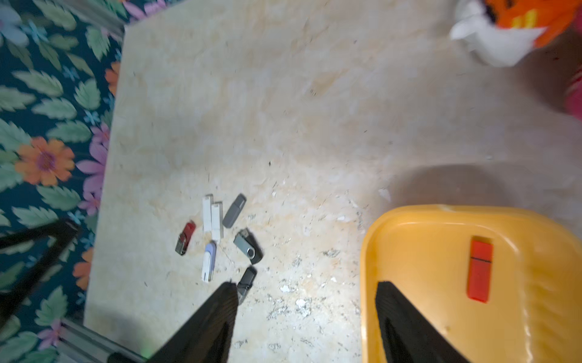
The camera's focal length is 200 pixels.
From the camera's viewpoint, the farther of pixel column 342, row 251 and pixel column 229, row 45 is pixel column 229, row 45.
A string stretched from pixel column 229, row 45 to pixel column 423, row 276 would measure 0.471 metres.
Weighing pixel column 423, row 276 against pixel column 312, row 249 for camera distance, the nearer is pixel column 423, row 276.
